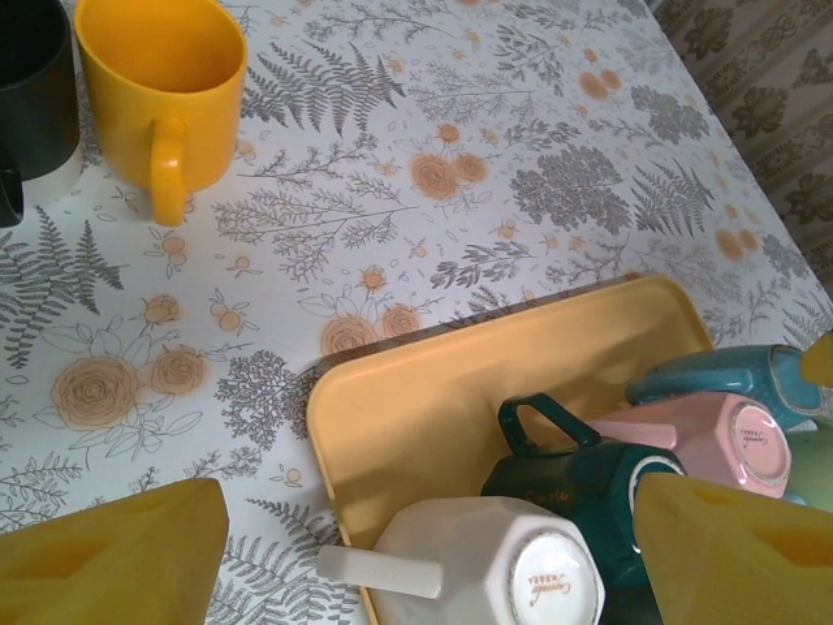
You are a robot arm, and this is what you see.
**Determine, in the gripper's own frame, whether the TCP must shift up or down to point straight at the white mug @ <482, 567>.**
down

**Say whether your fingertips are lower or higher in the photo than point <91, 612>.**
higher

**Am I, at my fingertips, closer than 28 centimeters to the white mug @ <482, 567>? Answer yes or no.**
yes

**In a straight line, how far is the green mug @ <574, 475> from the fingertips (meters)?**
0.196 meters

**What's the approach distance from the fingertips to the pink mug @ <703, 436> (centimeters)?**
16.4 centimeters

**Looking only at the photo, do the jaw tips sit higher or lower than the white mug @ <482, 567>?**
higher

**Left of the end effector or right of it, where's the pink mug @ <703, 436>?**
right

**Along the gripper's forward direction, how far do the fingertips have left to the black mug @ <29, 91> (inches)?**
6.8 inches

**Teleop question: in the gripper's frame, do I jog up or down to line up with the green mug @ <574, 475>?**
down

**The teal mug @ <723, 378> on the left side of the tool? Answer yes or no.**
no

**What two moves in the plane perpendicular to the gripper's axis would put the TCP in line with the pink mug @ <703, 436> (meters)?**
right by 0.163 meters and down by 0.121 meters

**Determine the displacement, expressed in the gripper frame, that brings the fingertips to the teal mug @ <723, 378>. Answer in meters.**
right by 0.208 meters, down by 0.122 meters and forward by 0.227 meters

